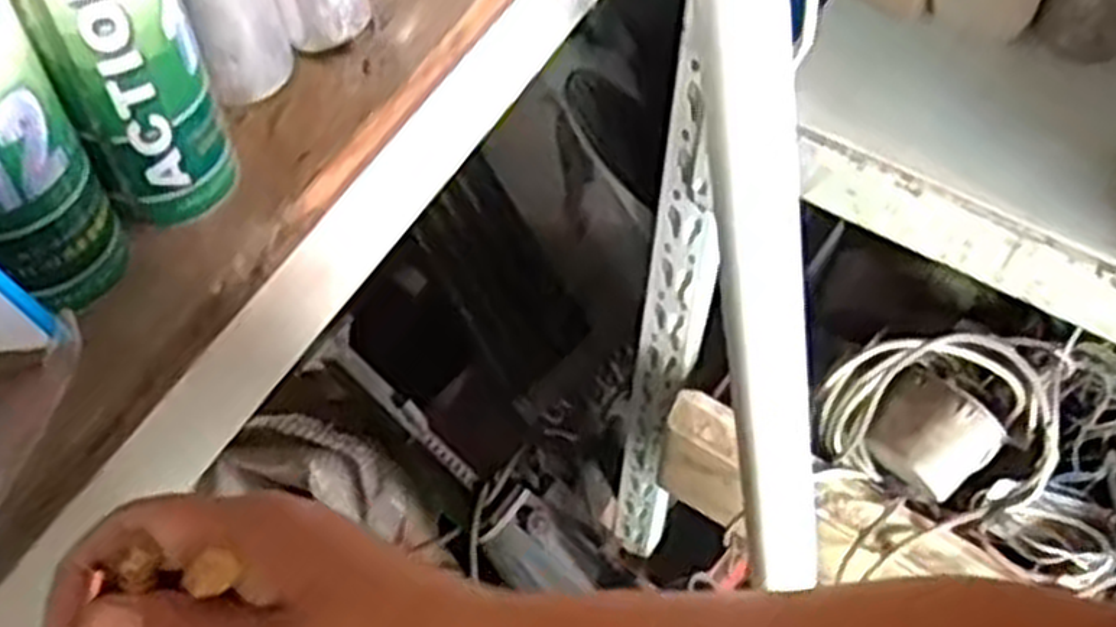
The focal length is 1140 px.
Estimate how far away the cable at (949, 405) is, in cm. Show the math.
Opposite edges: (817, 418), (1060, 418)
True size ≈ 19.0 cm
Apparent size = 1060 - 817 = 243 px
Distance from the camera = focal length · true size / apparent size = 1140 · 19.0 / 243 = 89.1 cm
